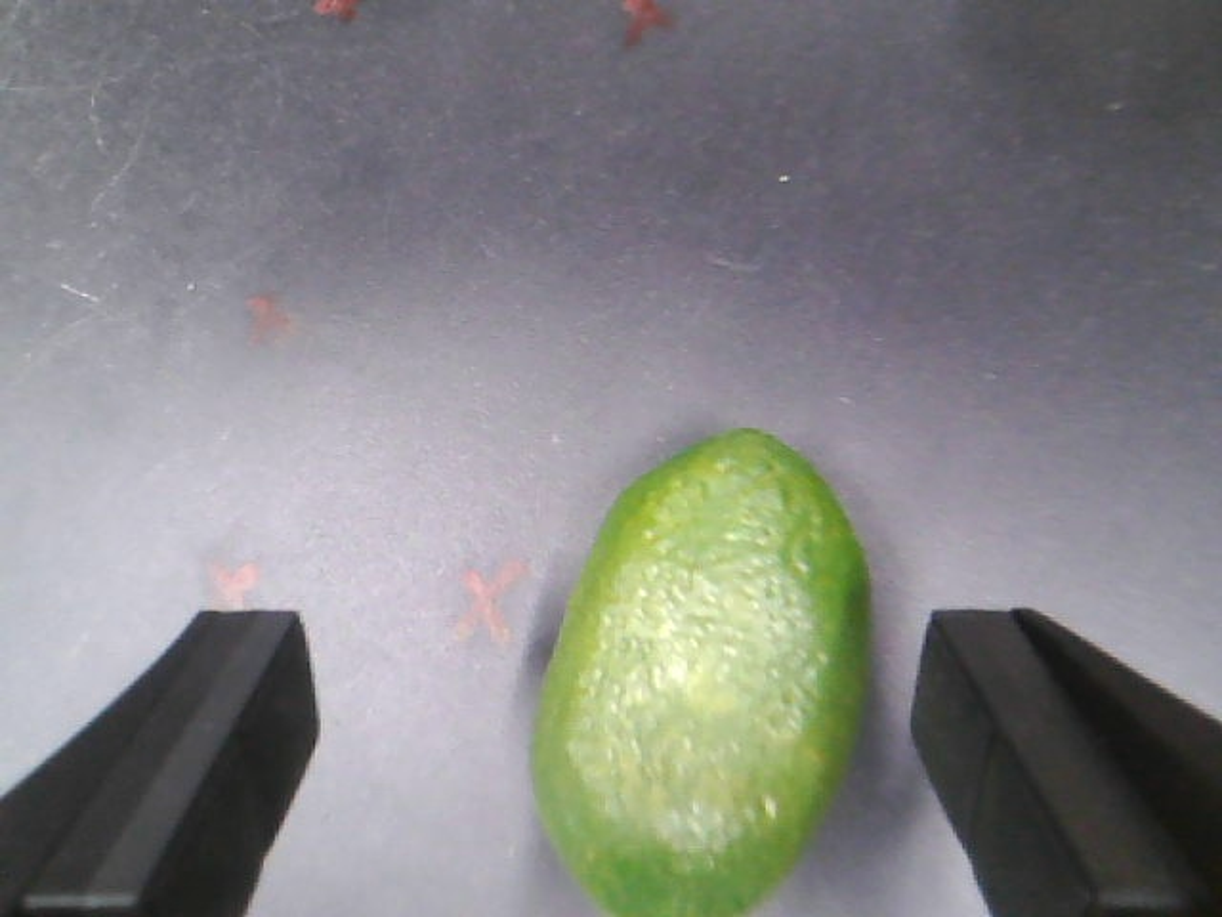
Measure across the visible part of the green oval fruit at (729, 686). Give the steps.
Real size ≈ 5.4 cm
Edge pixels: (560, 634), (856, 726)
Size in the image = √((856 − 560)² + (726 − 634)²) = 310 px
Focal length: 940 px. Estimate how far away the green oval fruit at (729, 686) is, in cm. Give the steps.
Distance = focal length × real size ÷ size in the image = 940 × 5.4 ÷ 310 = 16.4 cm
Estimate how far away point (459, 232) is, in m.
0.230
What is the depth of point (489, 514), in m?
0.214
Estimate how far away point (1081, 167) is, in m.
0.215
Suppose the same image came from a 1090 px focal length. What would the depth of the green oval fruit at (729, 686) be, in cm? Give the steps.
Distance = focal length × real size ÷ size in the image = 1090 × 5.4 ÷ 310 = 19.0 cm
